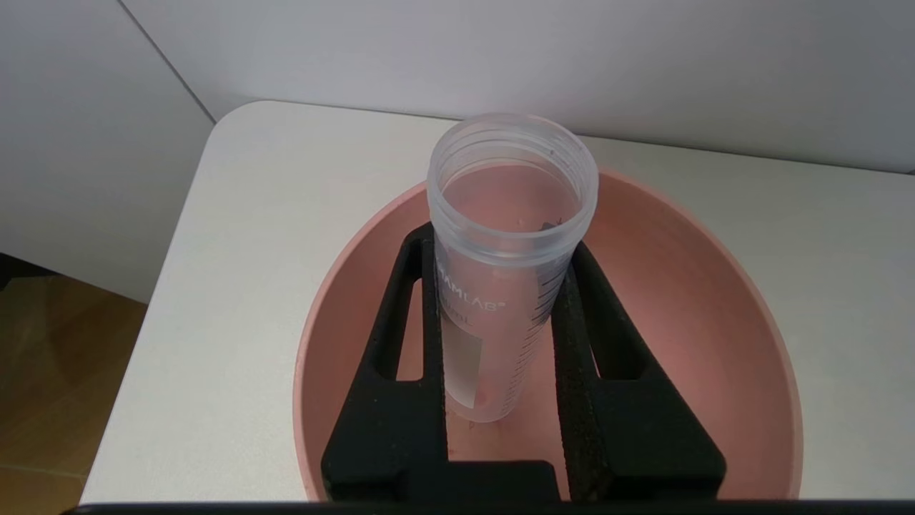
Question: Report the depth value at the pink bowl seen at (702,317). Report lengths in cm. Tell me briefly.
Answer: 16.3cm.

